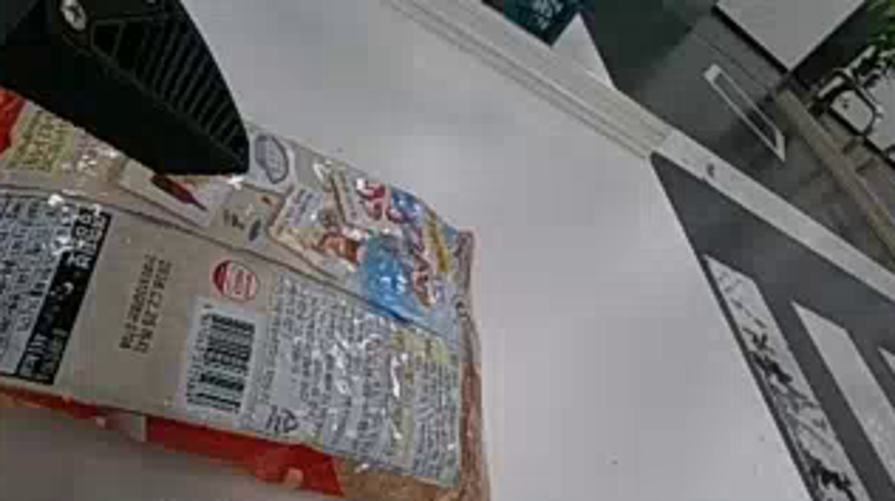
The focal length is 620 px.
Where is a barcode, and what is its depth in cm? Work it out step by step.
Pixel: (222, 358)
Endpoints: (211, 407), (231, 319)
Size in pixels = √((231 − 211)² + (407 − 319)²) = 90 px
Actual size ≈ 2.9 cm
Distance from the camera = focal length × actual size ÷ size in pixels = 620 × 2.9 ÷ 90 = 20.0 cm
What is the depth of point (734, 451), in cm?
43.8
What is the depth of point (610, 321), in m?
0.446
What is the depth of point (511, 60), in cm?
61.4
